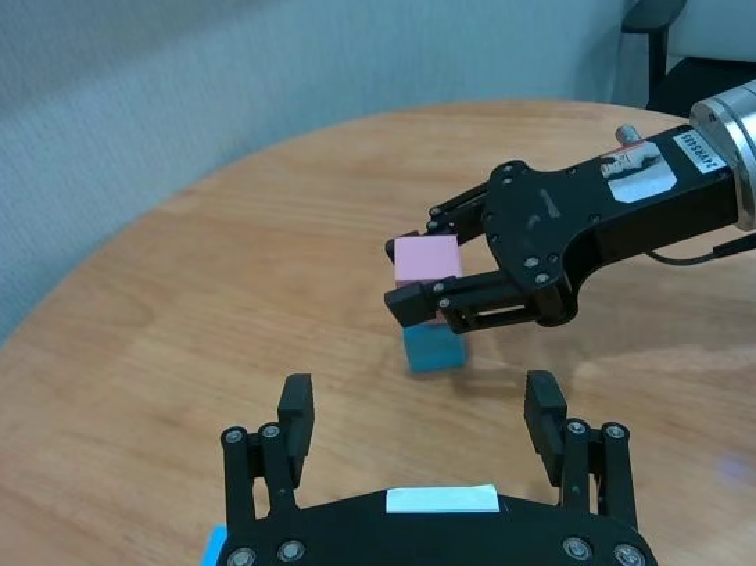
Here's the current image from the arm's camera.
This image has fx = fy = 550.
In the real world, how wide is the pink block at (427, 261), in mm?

Just about 31 millimeters.

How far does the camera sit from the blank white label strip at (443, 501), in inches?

It's about 4.2 inches away.

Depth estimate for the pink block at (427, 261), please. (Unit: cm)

25.3 centimeters, roughly.

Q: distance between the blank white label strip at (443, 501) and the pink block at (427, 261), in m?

It comes to 0.152 meters.

